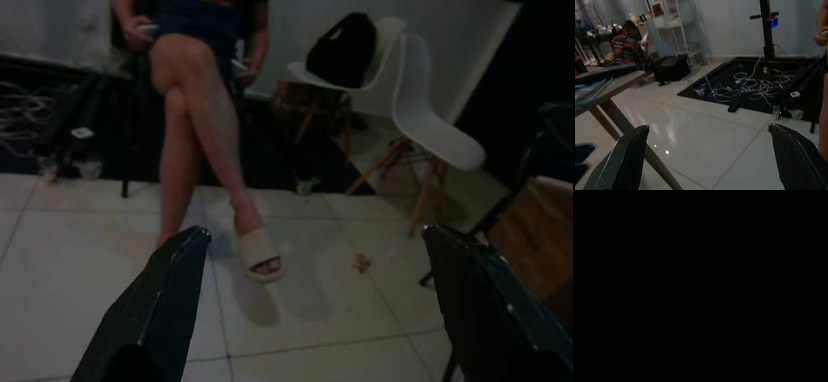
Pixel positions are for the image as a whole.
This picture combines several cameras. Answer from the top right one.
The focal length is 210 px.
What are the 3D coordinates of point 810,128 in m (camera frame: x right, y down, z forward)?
(0.632, 0.195, 1.218)

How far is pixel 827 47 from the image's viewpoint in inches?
33.43

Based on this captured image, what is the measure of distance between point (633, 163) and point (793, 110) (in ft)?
4.539

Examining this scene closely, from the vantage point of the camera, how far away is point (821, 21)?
1121 mm

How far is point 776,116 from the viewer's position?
139.6 cm

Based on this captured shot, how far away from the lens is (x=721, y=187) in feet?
3.439

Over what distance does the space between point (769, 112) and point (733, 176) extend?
58.0cm

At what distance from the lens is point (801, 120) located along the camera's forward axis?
131.9 cm

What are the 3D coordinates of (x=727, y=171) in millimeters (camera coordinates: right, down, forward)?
(145, 422, 1135)

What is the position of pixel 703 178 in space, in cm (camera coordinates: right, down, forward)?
(1.2, 46.0, 113.4)

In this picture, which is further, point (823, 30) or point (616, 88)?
point (823, 30)

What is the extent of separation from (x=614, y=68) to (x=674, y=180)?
539mm

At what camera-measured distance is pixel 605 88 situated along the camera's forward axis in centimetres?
69.1

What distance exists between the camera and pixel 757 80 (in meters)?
1.859

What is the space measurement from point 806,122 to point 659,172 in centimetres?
94.5

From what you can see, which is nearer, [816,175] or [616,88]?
[816,175]

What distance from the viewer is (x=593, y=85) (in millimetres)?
749

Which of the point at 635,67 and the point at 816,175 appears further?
the point at 635,67

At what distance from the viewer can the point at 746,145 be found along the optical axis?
1.265 m

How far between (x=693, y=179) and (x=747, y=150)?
0.365m

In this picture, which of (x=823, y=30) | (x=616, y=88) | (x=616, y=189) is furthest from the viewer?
(x=823, y=30)

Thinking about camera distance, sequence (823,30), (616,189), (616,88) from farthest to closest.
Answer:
(823,30)
(616,88)
(616,189)

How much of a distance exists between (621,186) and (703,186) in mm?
1116
